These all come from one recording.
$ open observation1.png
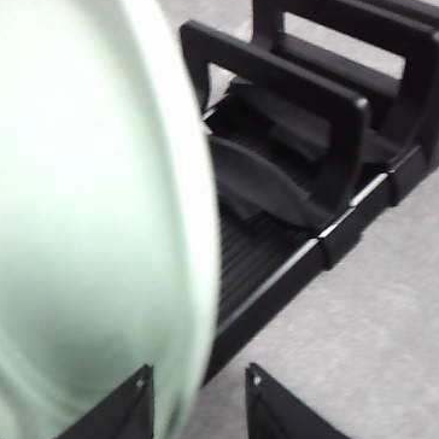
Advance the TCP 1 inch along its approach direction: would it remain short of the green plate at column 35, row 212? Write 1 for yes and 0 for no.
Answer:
1
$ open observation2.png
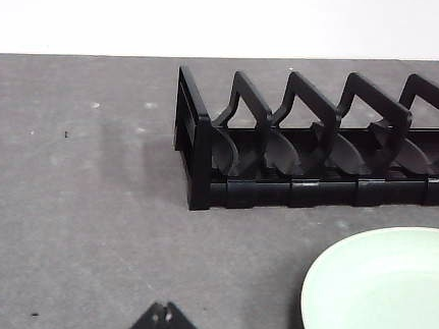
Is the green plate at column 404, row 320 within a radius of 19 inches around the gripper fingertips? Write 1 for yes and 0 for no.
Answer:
1
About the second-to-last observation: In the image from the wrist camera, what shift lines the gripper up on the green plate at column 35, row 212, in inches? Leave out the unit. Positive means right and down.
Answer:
(-2.3, -0.9)
